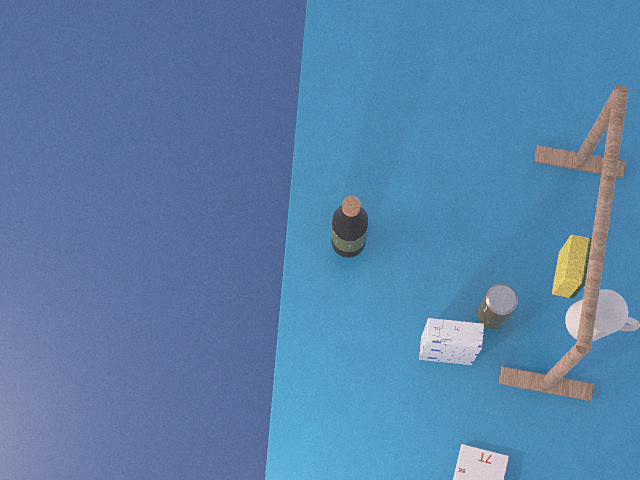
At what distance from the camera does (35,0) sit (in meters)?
3.25

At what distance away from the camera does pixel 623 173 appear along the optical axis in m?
2.50

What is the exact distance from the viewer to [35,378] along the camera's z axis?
3.03m

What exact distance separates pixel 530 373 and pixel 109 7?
1419 millimetres

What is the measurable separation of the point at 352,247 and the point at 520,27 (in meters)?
0.54

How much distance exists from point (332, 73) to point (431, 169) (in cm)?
25.4

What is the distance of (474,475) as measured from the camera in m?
2.35

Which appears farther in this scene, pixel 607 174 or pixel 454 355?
pixel 454 355

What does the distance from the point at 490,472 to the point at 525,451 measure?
3.10 inches

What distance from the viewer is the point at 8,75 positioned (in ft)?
10.52

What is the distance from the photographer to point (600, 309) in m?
2.12

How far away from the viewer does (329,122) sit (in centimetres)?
253.6

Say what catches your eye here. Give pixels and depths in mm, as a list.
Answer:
- mug (605, 315): 2121 mm
- can (497, 306): 2313 mm

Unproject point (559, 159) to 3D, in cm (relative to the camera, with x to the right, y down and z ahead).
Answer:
(42.7, -14.4, 250.6)

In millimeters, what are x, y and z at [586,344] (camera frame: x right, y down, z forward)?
(391, 153, 2061)

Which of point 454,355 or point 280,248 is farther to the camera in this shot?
point 280,248

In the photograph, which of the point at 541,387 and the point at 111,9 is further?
the point at 111,9

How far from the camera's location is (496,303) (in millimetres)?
2315
